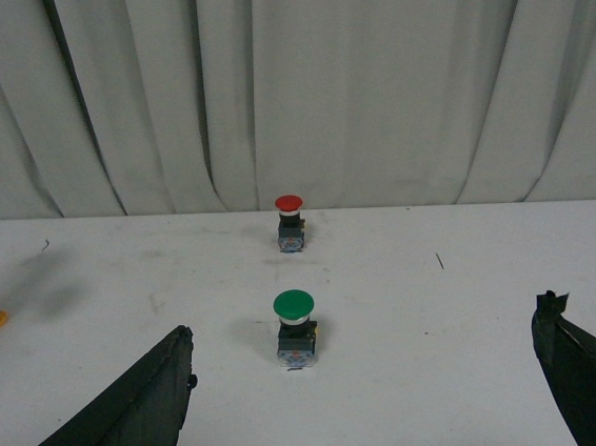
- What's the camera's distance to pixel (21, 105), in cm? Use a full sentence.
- Looking through the camera, pixel (21, 105) is about 60.9 centimeters away.
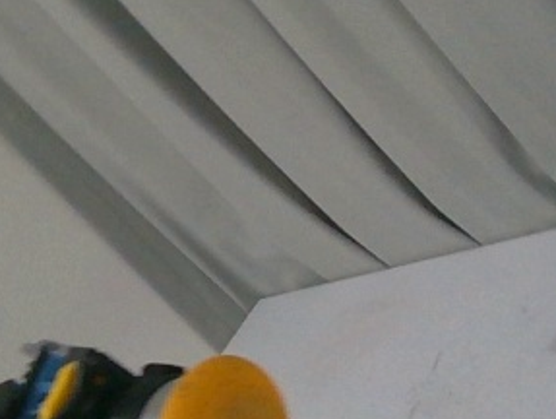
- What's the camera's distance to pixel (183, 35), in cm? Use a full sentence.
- Looking through the camera, pixel (183, 35) is about 66.6 centimeters away.
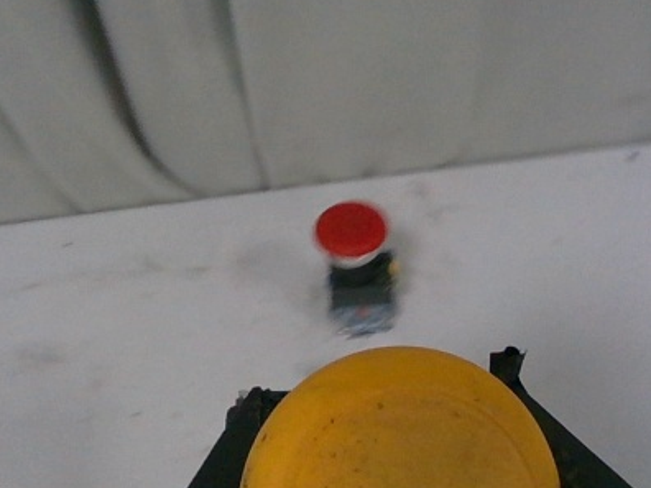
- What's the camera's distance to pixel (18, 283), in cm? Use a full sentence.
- Looking through the camera, pixel (18, 283) is about 45.4 centimeters away.
